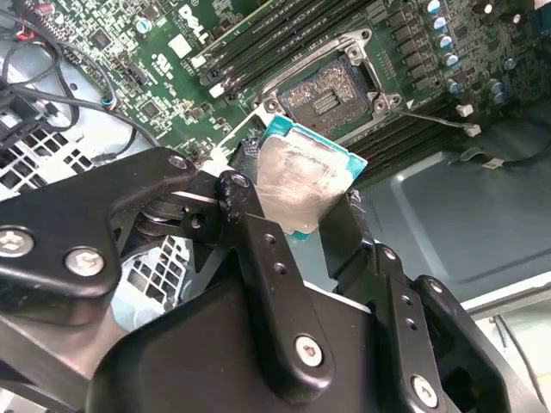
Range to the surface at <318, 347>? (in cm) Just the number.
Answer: 6.4
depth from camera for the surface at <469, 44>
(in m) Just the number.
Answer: 0.243
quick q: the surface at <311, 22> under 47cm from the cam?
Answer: Yes
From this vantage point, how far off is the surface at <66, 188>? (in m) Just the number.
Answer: 0.073
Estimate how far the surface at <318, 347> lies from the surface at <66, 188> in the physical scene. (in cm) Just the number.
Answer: 6.2
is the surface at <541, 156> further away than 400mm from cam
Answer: No
